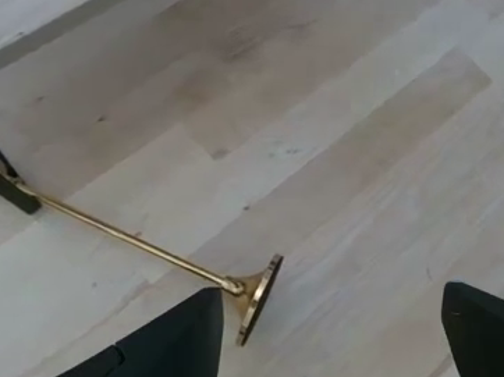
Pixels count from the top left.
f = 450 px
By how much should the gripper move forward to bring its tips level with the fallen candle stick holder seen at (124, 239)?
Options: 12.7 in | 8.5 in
8.5 in
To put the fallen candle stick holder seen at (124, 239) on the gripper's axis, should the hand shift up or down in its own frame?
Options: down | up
down
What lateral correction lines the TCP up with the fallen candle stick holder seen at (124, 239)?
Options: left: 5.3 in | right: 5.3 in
left: 5.3 in
